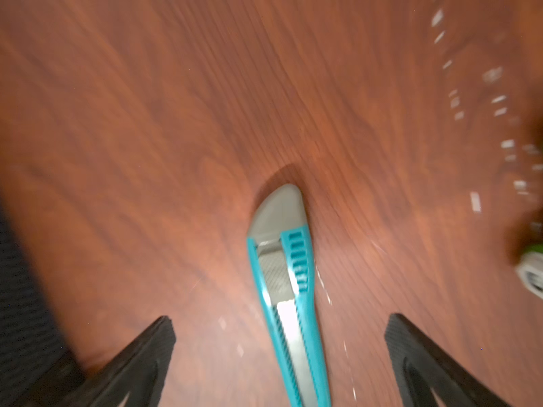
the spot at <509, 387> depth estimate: 14.0 cm
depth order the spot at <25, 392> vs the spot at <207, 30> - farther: The spot at <25, 392>
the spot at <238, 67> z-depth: 12.3 cm
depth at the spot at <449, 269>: 12.9 cm
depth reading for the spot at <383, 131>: 12.0 cm
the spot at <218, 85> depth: 12.5 cm
